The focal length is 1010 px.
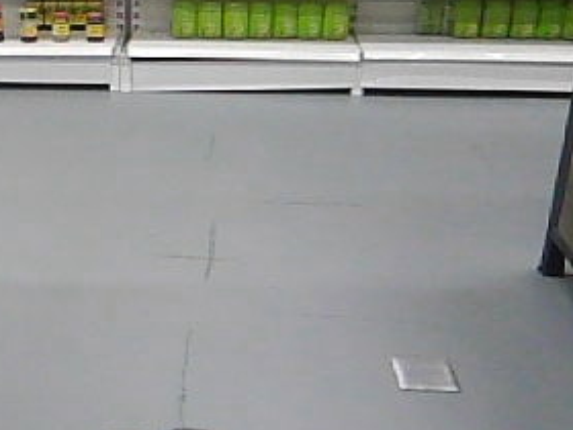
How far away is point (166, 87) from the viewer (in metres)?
3.881

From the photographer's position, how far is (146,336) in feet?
6.833

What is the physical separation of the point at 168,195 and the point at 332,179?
0.503m

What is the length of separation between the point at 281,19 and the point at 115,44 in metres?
0.648

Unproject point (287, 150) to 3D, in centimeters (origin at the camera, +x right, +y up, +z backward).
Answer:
(0.1, 20.6, -326.6)

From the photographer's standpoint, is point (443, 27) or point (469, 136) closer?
point (469, 136)

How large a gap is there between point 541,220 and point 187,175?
994 millimetres

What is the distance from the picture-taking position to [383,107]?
3.777 metres

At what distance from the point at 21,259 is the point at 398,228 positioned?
981mm

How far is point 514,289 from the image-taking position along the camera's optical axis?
7.831 ft

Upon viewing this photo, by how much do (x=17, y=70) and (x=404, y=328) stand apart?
7.288ft

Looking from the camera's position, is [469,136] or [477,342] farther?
[469,136]

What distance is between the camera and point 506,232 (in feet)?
8.901

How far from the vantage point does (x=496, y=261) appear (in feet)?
8.341

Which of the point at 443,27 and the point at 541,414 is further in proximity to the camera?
the point at 443,27

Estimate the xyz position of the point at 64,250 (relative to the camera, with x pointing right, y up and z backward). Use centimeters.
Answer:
(-54.9, -8.8, -246.2)

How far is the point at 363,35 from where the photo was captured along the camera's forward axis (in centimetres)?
411.8

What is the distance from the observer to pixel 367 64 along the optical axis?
12.721 feet

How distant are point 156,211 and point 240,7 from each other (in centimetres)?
146.5

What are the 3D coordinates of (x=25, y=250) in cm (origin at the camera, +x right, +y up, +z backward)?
(-64.4, -8.7, -244.9)

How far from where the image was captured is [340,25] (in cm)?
400.0

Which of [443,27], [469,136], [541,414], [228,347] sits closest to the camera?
[541,414]

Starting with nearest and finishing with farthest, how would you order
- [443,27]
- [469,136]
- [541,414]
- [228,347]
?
[541,414], [228,347], [469,136], [443,27]
